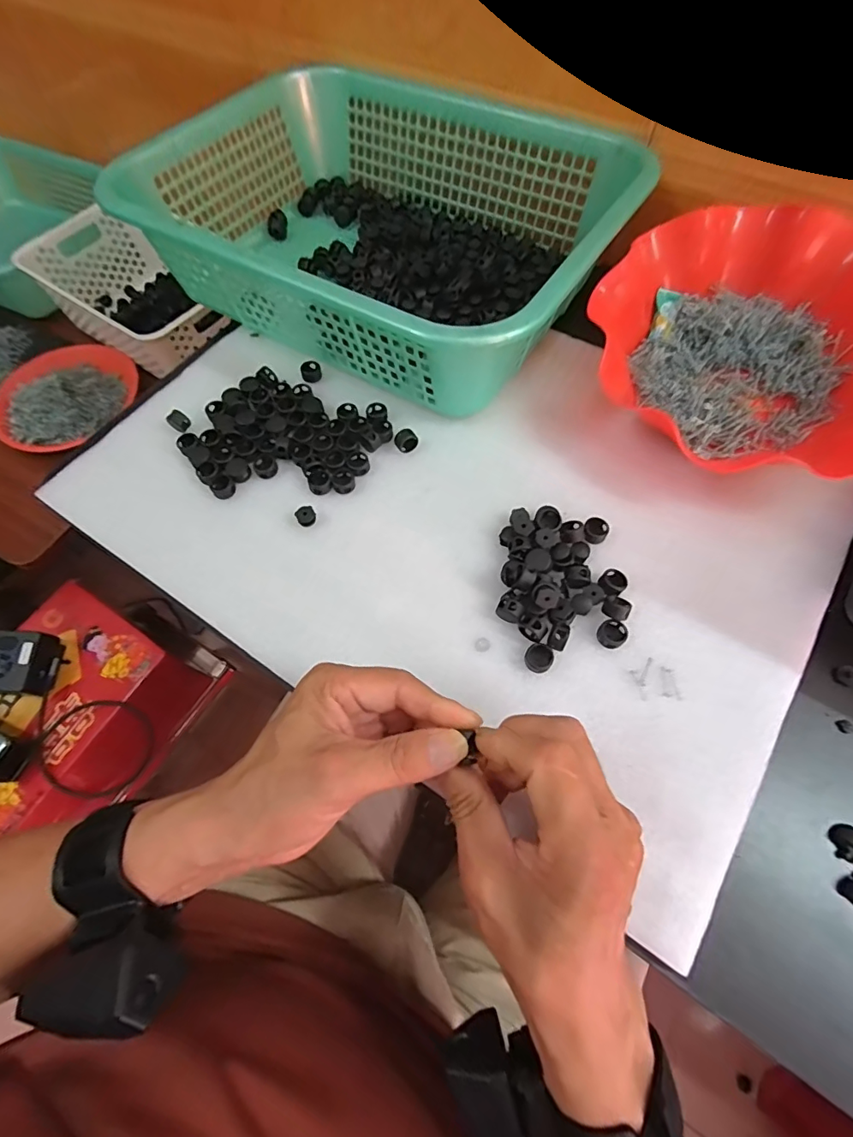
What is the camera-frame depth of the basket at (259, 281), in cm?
43.0
